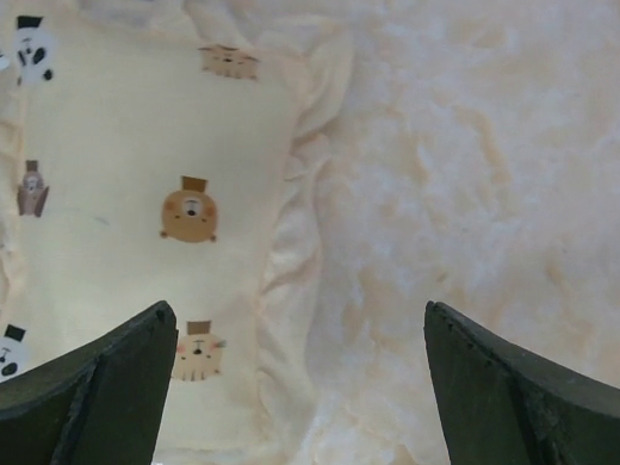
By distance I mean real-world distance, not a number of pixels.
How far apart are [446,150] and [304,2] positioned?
123 mm

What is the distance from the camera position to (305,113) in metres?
0.248

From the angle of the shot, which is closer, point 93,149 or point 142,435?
point 142,435

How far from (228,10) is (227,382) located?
18.8cm

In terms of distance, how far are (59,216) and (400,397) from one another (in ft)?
0.753

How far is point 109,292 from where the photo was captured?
20.6cm

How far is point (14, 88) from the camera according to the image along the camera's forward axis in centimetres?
21.7

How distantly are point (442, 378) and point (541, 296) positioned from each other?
22.8 cm

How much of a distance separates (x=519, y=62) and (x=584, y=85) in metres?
0.051

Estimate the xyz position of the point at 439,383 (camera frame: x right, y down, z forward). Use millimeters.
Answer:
(36, 43, 130)

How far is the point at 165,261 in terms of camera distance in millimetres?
208

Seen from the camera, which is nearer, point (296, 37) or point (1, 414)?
point (1, 414)

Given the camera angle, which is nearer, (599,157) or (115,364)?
(115,364)

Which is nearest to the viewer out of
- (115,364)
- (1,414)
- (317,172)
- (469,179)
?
(1,414)

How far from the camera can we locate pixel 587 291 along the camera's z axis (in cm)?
32.7

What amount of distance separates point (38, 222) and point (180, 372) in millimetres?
94

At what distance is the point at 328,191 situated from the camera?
284 mm

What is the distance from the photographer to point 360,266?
0.957 feet

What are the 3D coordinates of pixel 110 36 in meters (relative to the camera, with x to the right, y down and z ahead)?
(-0.090, -0.088, 0.208)

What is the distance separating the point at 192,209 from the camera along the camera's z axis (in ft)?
0.696

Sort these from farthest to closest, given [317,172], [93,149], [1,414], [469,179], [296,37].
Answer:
[469,179] → [317,172] → [296,37] → [93,149] → [1,414]

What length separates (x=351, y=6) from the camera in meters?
0.280

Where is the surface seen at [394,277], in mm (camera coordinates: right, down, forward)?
(53, 29, 297)
